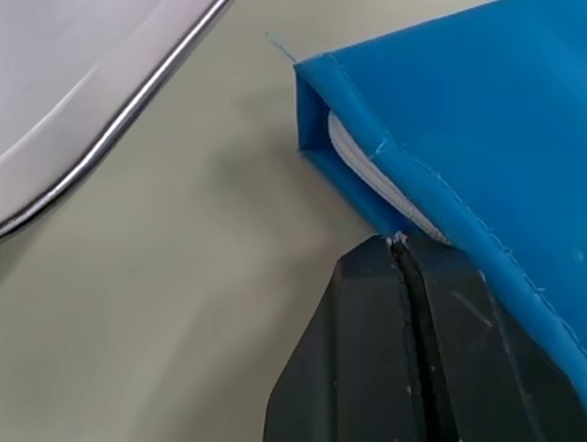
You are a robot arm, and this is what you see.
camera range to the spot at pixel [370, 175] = 106 millimeters.
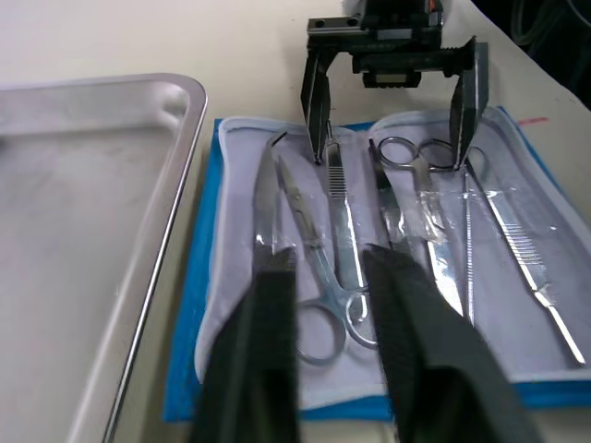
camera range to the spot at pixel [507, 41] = 295 millimeters.
